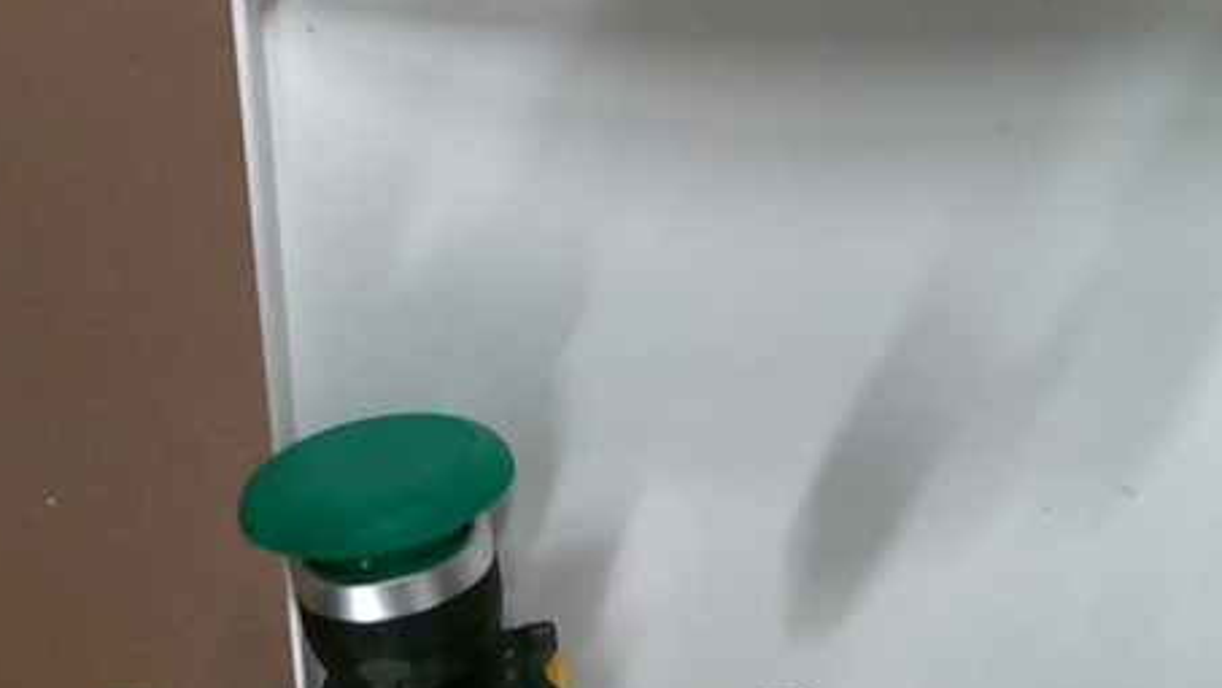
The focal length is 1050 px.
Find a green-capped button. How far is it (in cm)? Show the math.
Location: (376, 497)
Opposite edges: (246, 534), (512, 461)
Span in pixels = sqrt((512 - 246)^2 + (534 - 461)^2) = 276 px
Physical span: about 3.8 cm
Distance from the camera = focal length * physical span / span in pixels = 1050 * 3.8 / 276 = 14.5 cm
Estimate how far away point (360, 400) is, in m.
0.181
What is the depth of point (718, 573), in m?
0.204
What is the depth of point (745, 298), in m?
0.189
